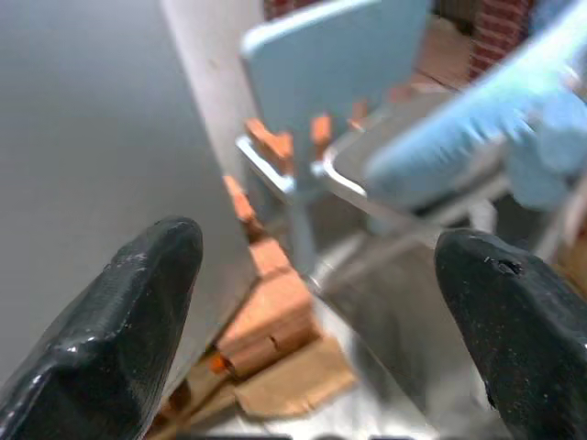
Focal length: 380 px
Input: How far does pixel <506, 412> lie from the point of view of this shot (cm)? No need to be exact. Don't use digits.
Output: Seven centimetres.
Input: Identify whichever of pixel <305, 388> and pixel <463, 122> lies farther from the camera.
Output: Pixel <305, 388>.
Input: Find the distance between pixel <210, 40> and the camera. Measure in cm. No need to be exact. Don't use digits.
Output: Eighty-eight centimetres.
Input: Under 94 centimetres from the camera, pixel <425, 177>?
Output: Yes.
Input: What depth does the camera see pixel <126, 346> at (cm)? No need to be exact. Don't use digits.
Output: Six centimetres.
Input: Taking depth into account, what's the distance between pixel <463, 122> and pixel <159, 236> (cm)? No need to be exact. Don't use digits.
Output: Thirty-three centimetres.
